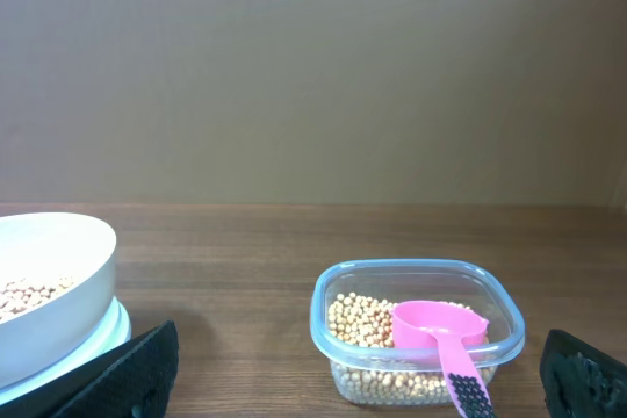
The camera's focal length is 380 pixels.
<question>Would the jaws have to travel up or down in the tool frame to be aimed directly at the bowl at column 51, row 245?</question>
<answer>Go down.</answer>
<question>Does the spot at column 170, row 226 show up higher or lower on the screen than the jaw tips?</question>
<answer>The spot at column 170, row 226 is higher in the image.</answer>
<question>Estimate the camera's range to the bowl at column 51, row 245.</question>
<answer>Roughly 13.3 inches from the viewpoint.</answer>
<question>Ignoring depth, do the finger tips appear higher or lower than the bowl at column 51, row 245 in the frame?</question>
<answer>The finger tips are lower in the frame.</answer>
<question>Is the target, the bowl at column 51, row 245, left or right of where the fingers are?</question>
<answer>Left, as far as I can tell.</answer>
